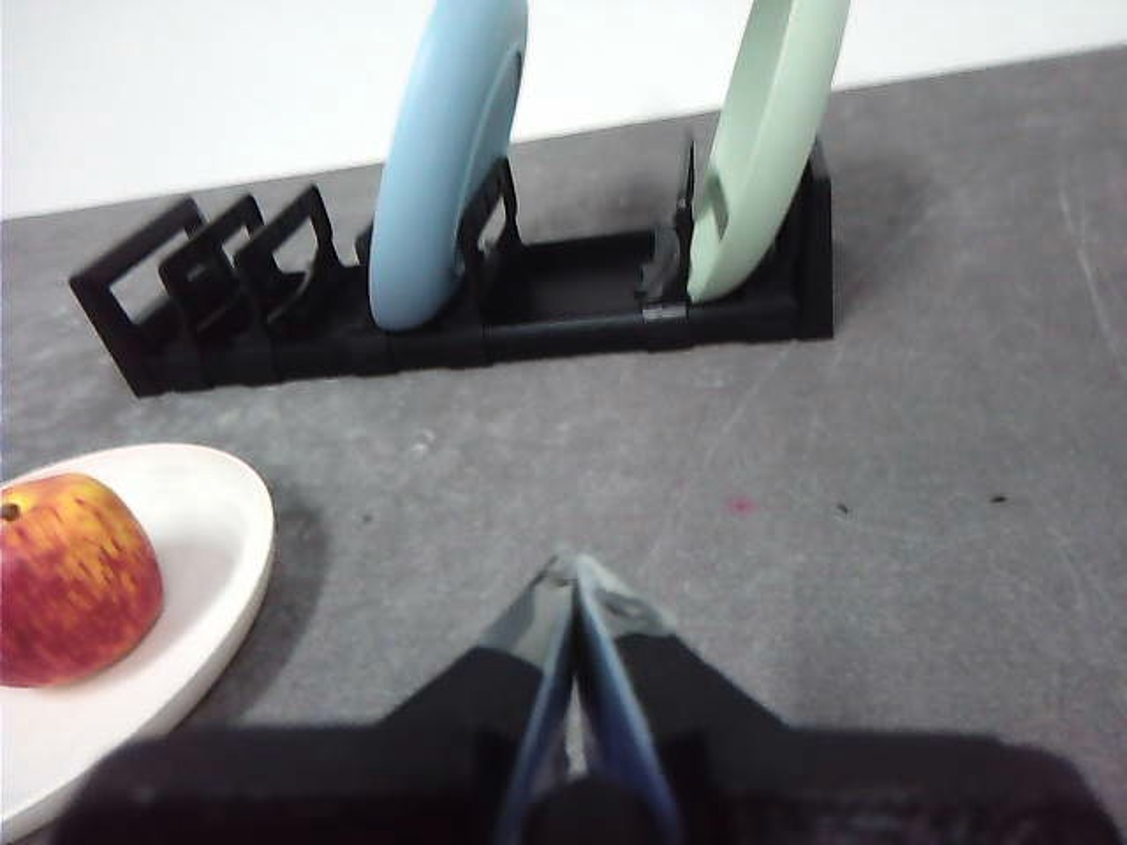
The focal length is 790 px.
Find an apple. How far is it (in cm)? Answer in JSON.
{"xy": [71, 578], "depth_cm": 26.5}
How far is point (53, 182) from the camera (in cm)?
82.6
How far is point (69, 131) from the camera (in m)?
0.789
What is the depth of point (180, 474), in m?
0.360
